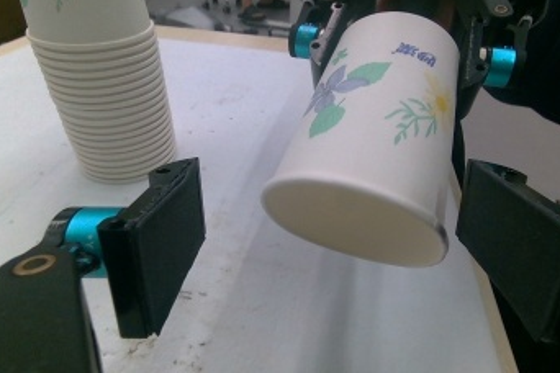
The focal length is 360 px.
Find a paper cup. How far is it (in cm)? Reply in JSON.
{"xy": [354, 195], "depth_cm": 9.6}
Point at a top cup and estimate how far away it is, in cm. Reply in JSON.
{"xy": [81, 12], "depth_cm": 19.2}
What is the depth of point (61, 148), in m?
0.290
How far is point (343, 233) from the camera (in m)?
0.112
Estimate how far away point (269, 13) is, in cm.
290.8
